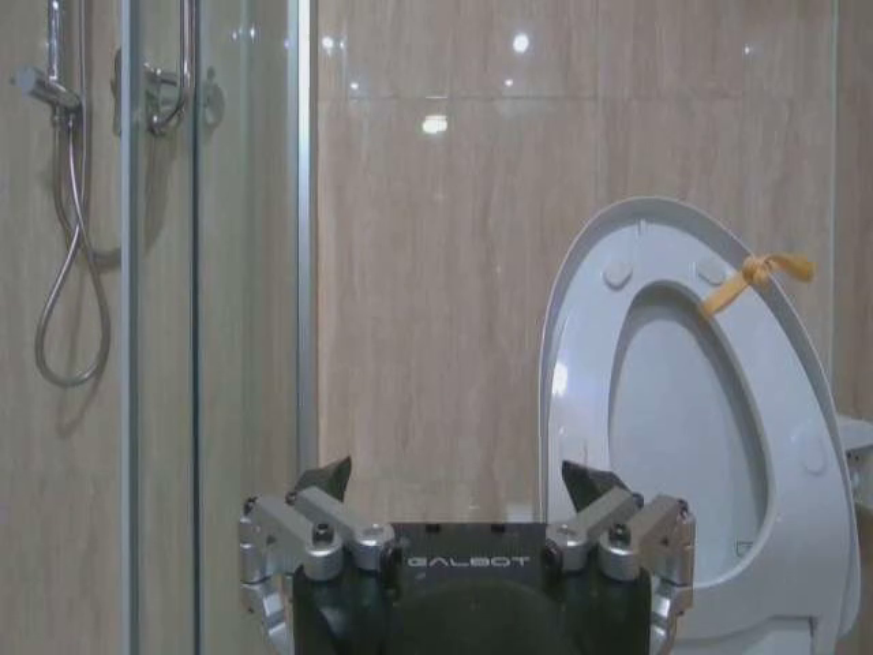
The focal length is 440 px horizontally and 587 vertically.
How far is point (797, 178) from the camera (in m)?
0.874
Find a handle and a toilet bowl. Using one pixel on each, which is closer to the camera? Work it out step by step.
Handle: pixel (161, 123), depth ≈ 49.2 cm
Toilet bowl: pixel (704, 410), depth ≈ 62.5 cm
Depths: 49.2 < 62.5
Closer: handle
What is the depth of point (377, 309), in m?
0.906
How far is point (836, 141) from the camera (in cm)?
87.5
